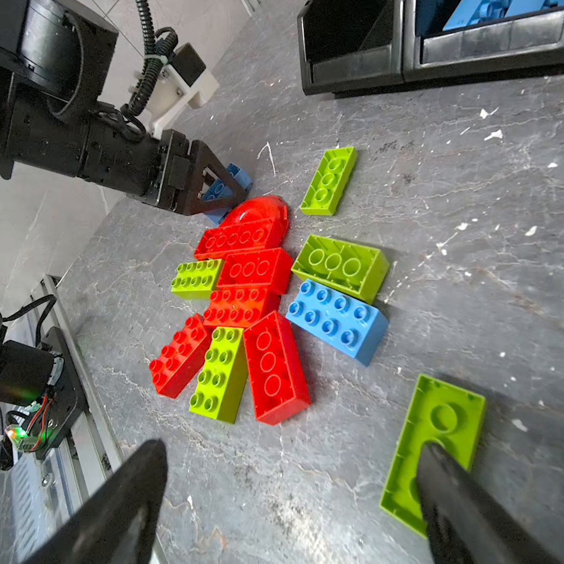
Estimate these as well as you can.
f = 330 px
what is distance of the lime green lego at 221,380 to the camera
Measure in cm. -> about 24.3 cm
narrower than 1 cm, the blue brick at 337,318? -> no
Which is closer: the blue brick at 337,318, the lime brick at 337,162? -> the blue brick
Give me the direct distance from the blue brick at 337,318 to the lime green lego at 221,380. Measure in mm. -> about 96 mm
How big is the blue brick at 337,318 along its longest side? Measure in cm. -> about 6.6 cm
